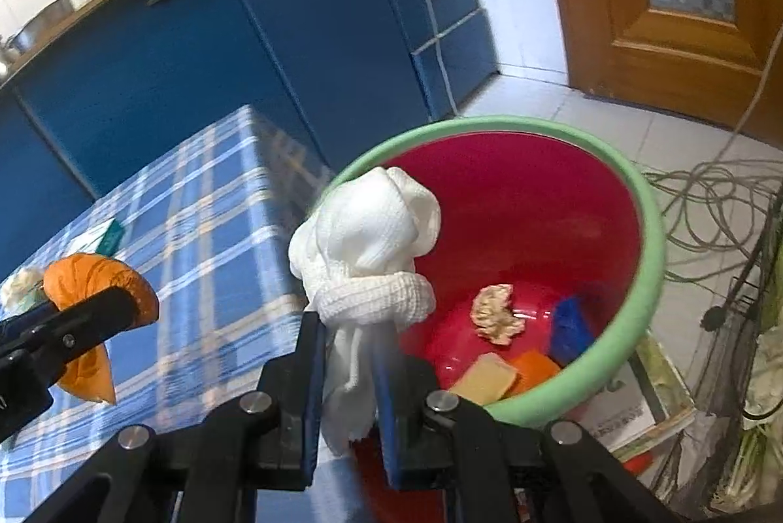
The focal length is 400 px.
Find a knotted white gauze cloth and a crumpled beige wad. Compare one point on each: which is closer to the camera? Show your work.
Knotted white gauze cloth: pixel (372, 234), depth ≈ 10.9 cm
Crumpled beige wad: pixel (497, 316), depth ≈ 40.4 cm
Compare the depths: 10.9 < 40.4
Closer to the camera: knotted white gauze cloth
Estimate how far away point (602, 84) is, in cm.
97.4
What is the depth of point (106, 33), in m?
0.56
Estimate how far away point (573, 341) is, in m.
0.34
